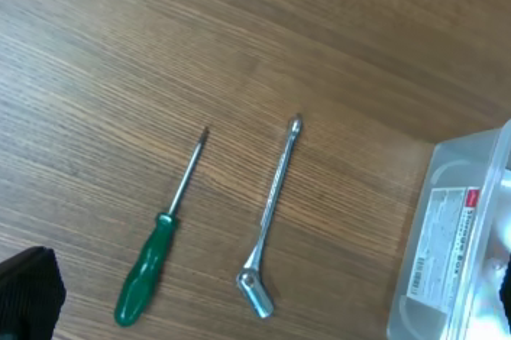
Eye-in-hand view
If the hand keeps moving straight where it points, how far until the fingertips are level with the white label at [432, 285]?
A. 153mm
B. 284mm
A. 153mm
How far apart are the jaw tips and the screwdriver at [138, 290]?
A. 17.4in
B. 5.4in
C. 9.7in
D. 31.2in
C. 9.7in
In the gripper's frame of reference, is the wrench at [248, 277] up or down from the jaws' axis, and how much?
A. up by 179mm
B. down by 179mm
B. down by 179mm
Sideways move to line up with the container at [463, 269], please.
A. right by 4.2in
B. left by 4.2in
A. right by 4.2in
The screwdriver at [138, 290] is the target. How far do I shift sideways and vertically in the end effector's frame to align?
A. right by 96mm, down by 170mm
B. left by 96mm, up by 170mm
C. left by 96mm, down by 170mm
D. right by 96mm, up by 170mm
C. left by 96mm, down by 170mm
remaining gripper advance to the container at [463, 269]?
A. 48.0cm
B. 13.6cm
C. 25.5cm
B. 13.6cm
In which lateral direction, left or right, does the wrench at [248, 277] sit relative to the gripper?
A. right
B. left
B. left
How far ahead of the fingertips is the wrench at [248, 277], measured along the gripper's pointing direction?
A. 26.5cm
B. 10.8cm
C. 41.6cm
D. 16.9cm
D. 16.9cm
